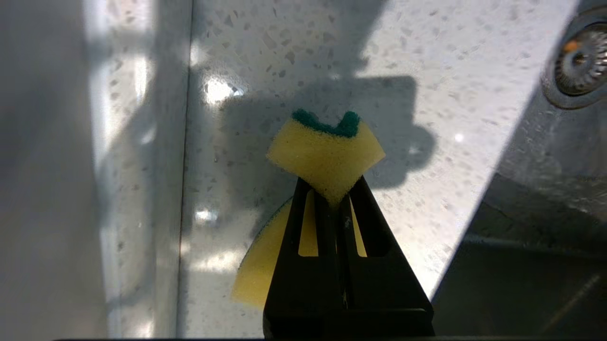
<question>Tell me if the point at (225, 137) is nearer to the camera than 300 millimeters. Reply YES or NO.</question>
<answer>YES</answer>
<question>Tell me how much more distant the point at (513, 151) is than the point at (216, 209).</question>
<answer>It's 267 millimeters deeper.</answer>
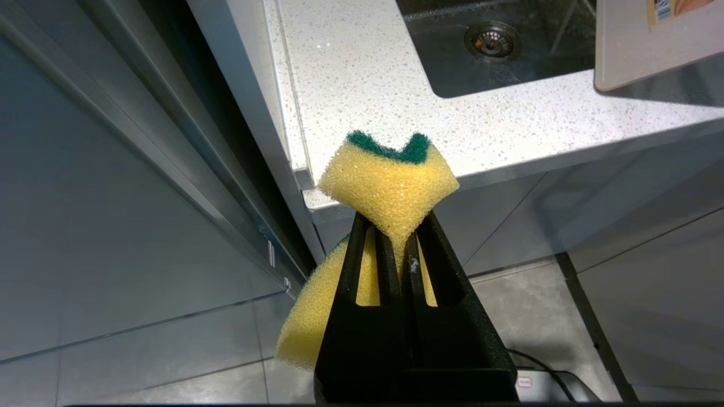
<question>Tell me if the point at (226, 16) is nearer to the camera than 400 millimeters. Reply YES or NO.</question>
<answer>YES</answer>
<question>Tell me how much more distant the point at (594, 272) is than the white speckled counter located at (362, 85).</question>
<answer>It's 594 millimeters deeper.</answer>
